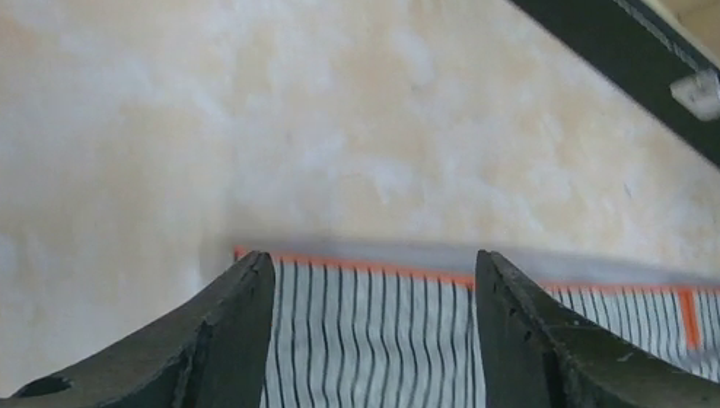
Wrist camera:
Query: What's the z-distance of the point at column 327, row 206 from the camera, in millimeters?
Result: Approx. 251 mm
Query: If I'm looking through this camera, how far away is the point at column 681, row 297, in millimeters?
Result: Approx. 320 mm
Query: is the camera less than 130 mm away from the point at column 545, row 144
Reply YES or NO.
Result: NO
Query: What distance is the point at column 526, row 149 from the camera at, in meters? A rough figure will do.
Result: Approx. 0.30 m
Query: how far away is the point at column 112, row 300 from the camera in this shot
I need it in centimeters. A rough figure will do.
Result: Approx. 21 cm
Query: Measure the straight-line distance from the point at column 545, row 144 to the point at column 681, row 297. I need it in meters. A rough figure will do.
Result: Approx. 0.11 m
